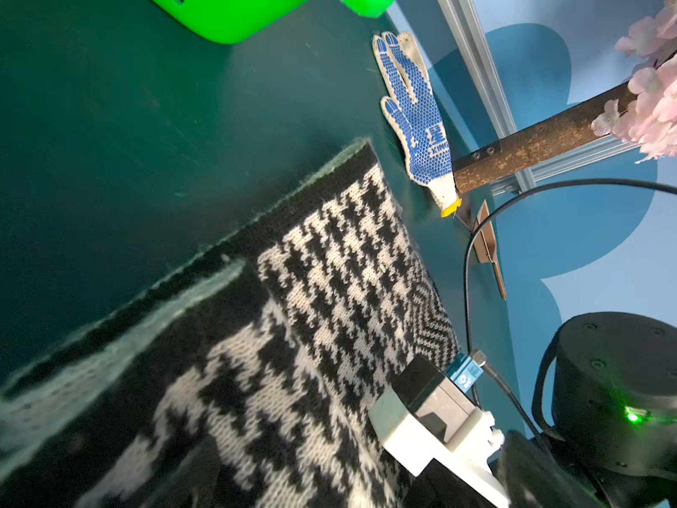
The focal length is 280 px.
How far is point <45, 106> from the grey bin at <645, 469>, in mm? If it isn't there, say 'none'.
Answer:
none
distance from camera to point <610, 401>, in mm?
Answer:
125 millimetres.
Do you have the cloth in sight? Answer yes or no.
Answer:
Yes.
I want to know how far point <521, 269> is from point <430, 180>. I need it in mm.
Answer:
500 millimetres.
